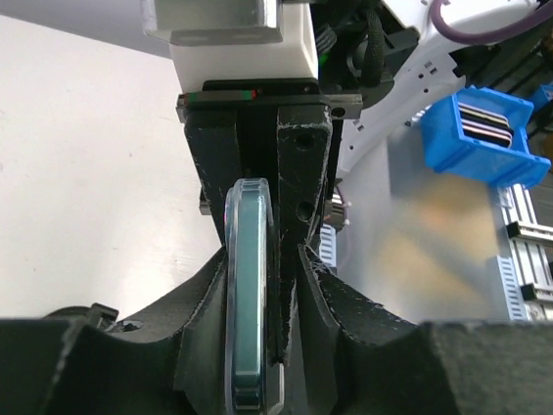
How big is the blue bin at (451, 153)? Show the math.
Actual span ≈ 23.0 cm
Edge pixels: (421, 119), (527, 146)
Apparent span = √((527 - 421)² + (146 - 119)²) = 109 px
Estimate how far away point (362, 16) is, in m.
0.226
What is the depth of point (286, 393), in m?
0.515
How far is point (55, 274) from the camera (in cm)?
49.9
